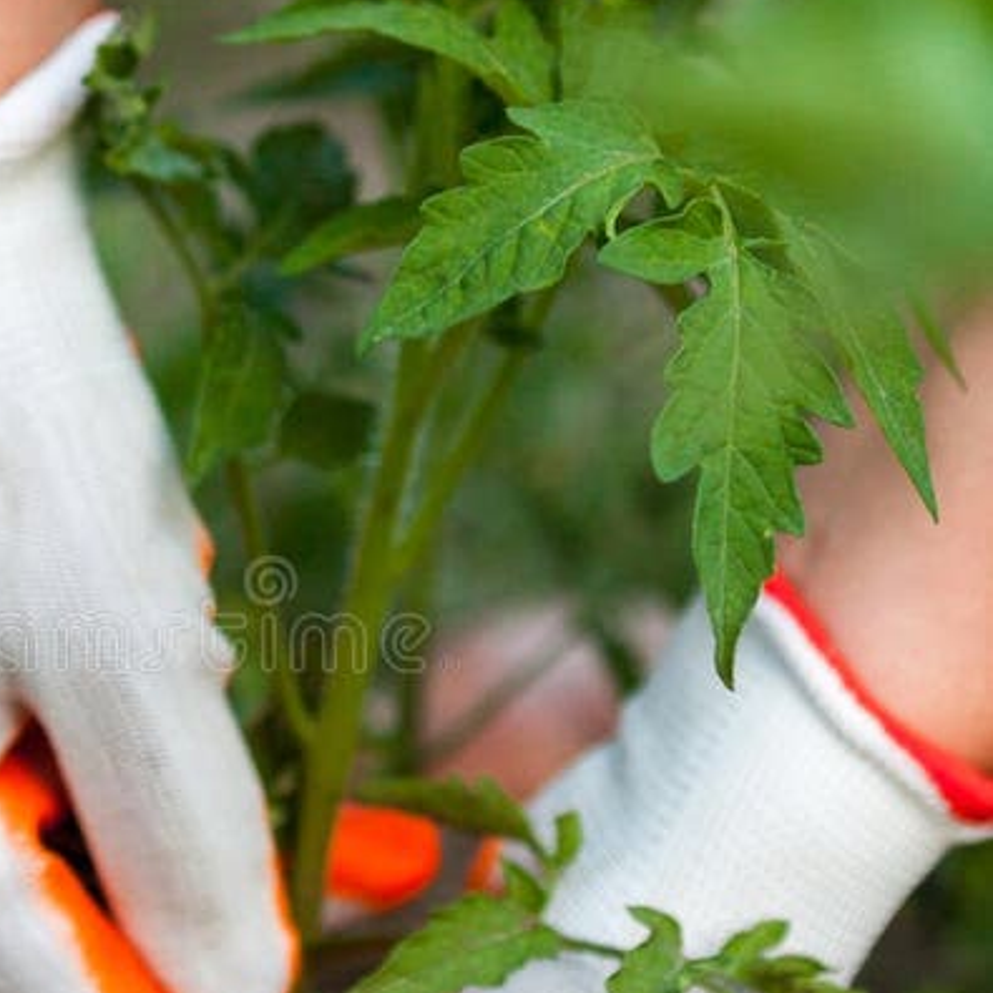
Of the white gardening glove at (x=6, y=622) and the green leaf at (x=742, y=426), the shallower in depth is the green leaf.
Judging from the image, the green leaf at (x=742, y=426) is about 6.3 cm long.
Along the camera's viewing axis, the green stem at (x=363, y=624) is 69.7 cm out.
